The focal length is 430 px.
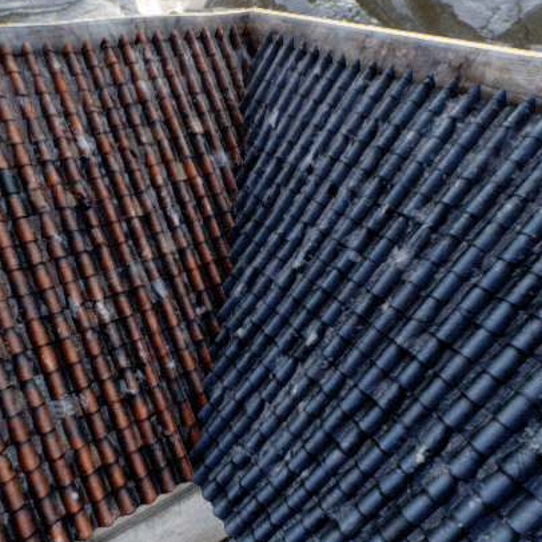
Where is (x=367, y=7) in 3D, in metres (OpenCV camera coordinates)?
(3.49, -9.86, 17.64)

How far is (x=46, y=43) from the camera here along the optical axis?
389 centimetres

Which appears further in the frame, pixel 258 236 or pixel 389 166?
pixel 258 236

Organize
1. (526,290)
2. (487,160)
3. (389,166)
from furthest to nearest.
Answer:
(389,166)
(487,160)
(526,290)

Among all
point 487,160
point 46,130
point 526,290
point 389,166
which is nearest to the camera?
point 526,290

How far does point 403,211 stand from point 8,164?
324cm

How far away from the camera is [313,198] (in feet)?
12.8

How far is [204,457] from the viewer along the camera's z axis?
3.61 m

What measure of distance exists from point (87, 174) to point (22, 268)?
1.07 m

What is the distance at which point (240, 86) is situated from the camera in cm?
483

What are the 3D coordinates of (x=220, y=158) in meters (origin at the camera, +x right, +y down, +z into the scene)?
(-0.54, -1.15, 4.49)

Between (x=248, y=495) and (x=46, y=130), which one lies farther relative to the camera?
(x=46, y=130)

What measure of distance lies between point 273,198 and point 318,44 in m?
1.53

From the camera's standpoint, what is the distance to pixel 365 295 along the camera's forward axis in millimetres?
3316

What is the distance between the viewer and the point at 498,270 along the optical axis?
111 inches

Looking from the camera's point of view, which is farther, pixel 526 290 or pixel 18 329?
pixel 18 329

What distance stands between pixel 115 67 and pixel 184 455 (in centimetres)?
373

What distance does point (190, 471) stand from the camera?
140 inches

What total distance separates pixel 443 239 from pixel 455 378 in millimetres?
927

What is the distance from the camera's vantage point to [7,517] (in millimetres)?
2859

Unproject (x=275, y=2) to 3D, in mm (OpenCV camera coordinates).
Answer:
(41, -10371, 17688)

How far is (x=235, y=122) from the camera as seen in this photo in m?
4.72

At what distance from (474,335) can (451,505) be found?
1.02 m
